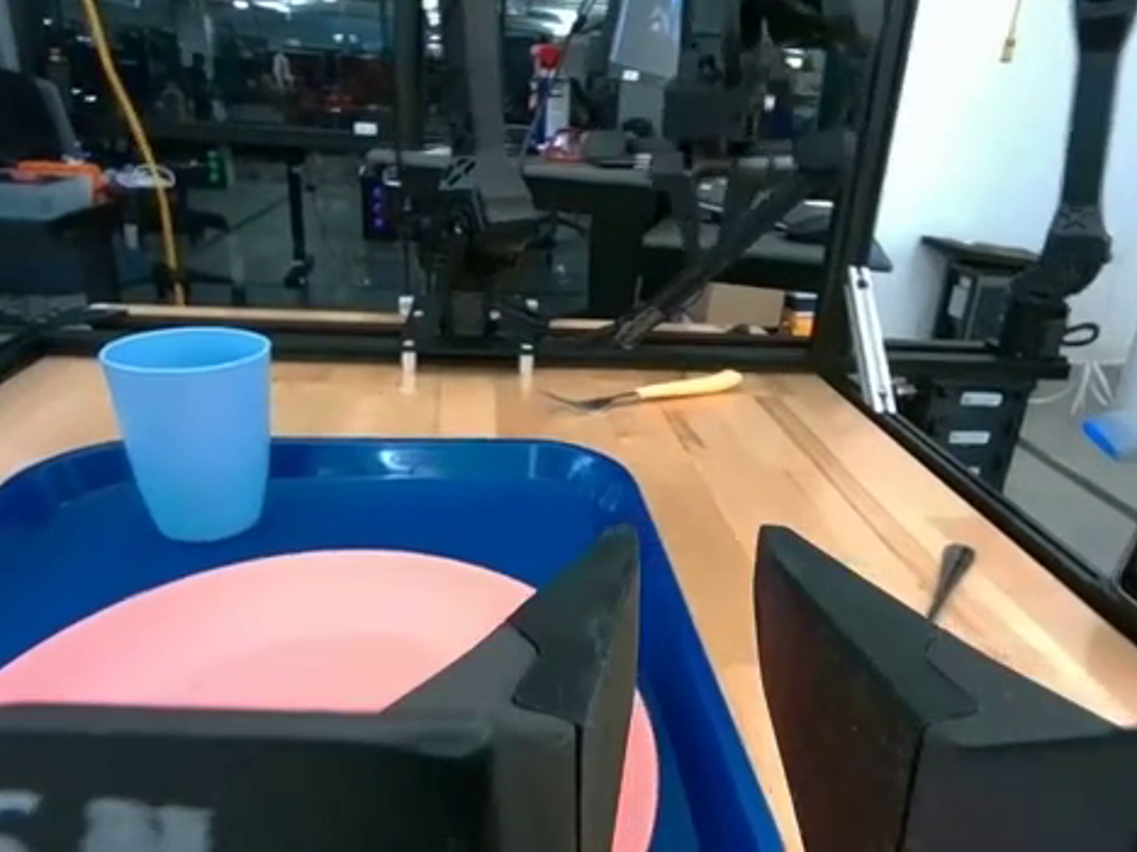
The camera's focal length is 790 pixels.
1. If someone said the cup is farther from the camera than the thin handle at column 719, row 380, would they be right or wrong?
wrong
2. If a cursor that belongs on the thin handle sat on the cup instead, which way would it be off, left or right?
left
3. A person faces the camera. To push the thin handle toward the cup, which way should they slide it, their right or left?
right
4. To make the cup as far from the camera as the thin handle, which way would the cup need to move, toward the camera or away from the camera?
away from the camera
